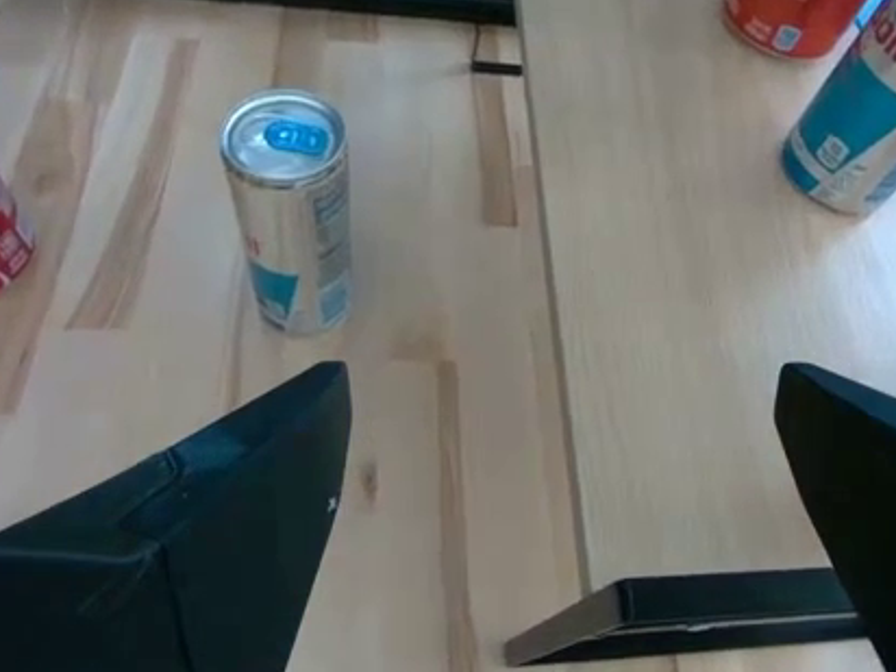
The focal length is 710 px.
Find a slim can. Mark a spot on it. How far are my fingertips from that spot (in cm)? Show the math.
Where the fingertips would meet: pixel (586, 399), depth ≈ 10.9 cm
Slim can: pixel (285, 129), depth ≈ 30.1 cm
Ahead = object depth − fingertip depth = 30.1 − 10.9 = 19.2 cm
Right of the fingertips ≈ -10.9 cm
Down from the fingertips ≈ -8.2 cm
Total distance = √(ahead² + right² + down²) = √(19.2² + (-10.9)² + (-8.2)²) = 23.6 cm
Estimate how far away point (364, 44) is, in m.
0.53
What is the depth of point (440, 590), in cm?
33.7
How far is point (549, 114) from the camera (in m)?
0.32
